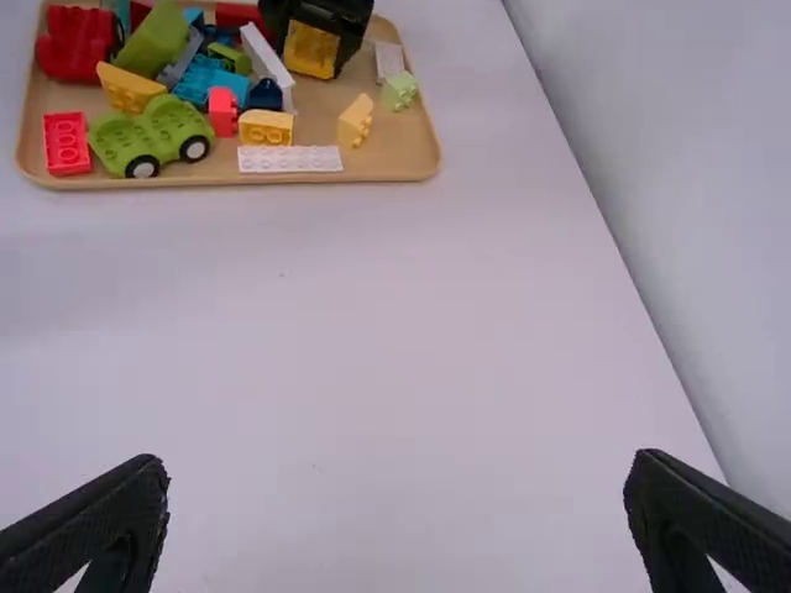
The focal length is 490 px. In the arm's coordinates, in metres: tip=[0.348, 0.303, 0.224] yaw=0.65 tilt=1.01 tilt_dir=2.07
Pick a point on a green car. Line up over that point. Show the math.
Green car: pixel (156, 135)
Going straight down, the gripper lands at: (311, 559)
Gap right in the image ≈ -0.163 m
Gap up in the image ≈ 0.322 m
Image right, in the arm's axes = (cos(yaw), sin(yaw)) = (cos(0.65), sin(0.65)) = (0.796, 0.605)
Image up, in the arm's axes = (-sin(yaw), cos(yaw)) = (-0.605, 0.796)
Move = gap right × image right + gap up × image up = -0.163 × (0.796, 0.605) + 0.322 × (-0.605, 0.796) = (-0.325, 0.158) m
Target = tip + move = (0.348, 0.303) + (-0.325, 0.158) = (0.023, 0.461) m
Length of the move = √((-0.325)² + 0.158²) = 0.361 m
Lined up already (within 0.02 m)? 0.361 ≥ 0.02, so no
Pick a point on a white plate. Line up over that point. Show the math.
White plate: pixel (289, 158)
Going straight down, the gripper lands at: (311, 559)
Gap right in the image ≈ -0.050 m
Gap up in the image ≈ 0.334 m
Image right, in the arm's axes = (cos(yaw), sin(yaw)) = (cos(0.65), sin(0.65)) = (0.796, 0.605)
Image up, in the arm's axes = (-sin(yaw), cos(yaw)) = (-0.605, 0.796)
Move = gap right × image right + gap up × image up = -0.050 × (0.796, 0.605) + 0.334 × (-0.605, 0.796) = (-0.242, 0.236) m
Target = tip + move = (0.348, 0.303) + (-0.242, 0.236) = (0.106, 0.539) m
Length of the move = √((-0.242)² + 0.236²) = 0.338 m
Lined up already (within 0.02 m)? 0.338 ≥ 0.02, so no
